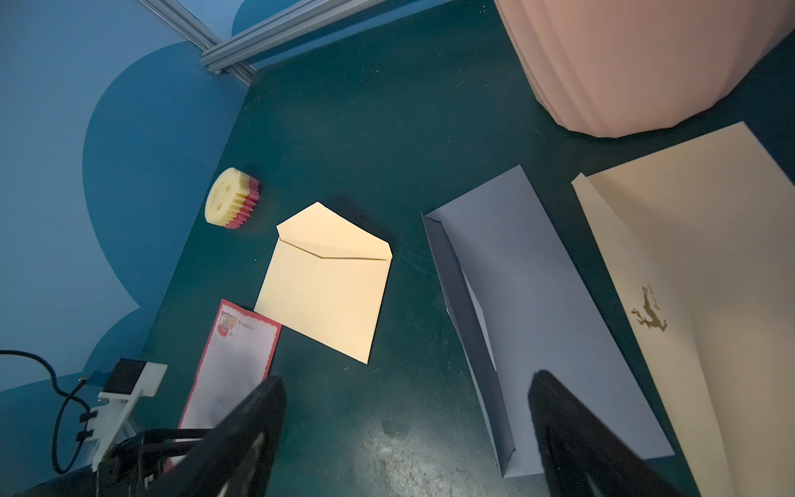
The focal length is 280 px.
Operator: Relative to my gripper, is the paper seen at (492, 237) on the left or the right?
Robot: right
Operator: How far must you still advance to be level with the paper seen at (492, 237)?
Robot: 176 mm
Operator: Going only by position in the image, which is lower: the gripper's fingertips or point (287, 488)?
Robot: point (287, 488)
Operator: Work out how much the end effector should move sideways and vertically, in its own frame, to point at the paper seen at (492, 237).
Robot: 89 mm right; 34 mm down
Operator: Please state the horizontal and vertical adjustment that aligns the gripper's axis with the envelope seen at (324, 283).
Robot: 98 mm left; 127 mm down
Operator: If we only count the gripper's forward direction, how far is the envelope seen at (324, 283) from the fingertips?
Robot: 233 mm
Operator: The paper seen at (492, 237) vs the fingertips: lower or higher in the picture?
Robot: higher
